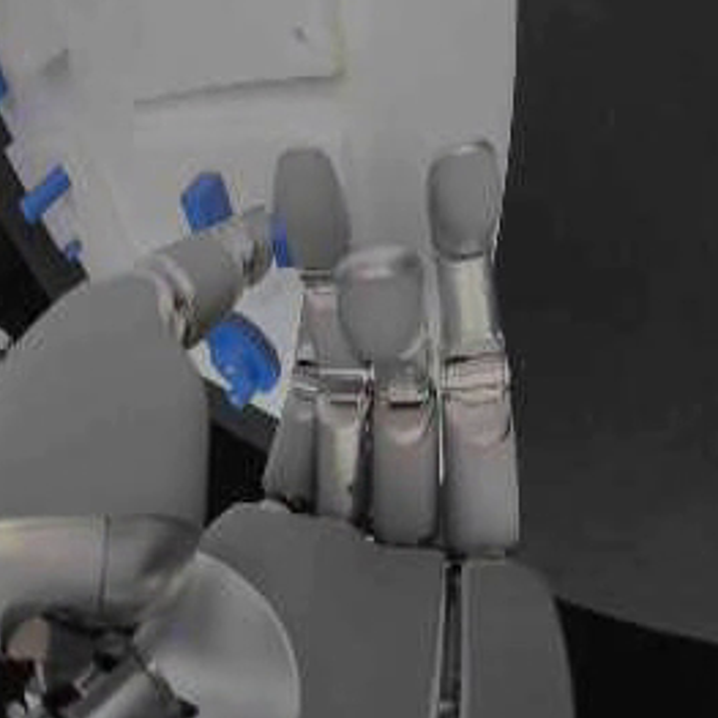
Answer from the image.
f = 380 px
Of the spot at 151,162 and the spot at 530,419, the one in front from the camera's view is the spot at 151,162.
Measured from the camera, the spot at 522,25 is 8.0cm away.
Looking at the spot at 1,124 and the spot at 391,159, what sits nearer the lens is the spot at 391,159.
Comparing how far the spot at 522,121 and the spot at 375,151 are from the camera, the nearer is the spot at 522,121.
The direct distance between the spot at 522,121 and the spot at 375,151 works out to 4.8cm.
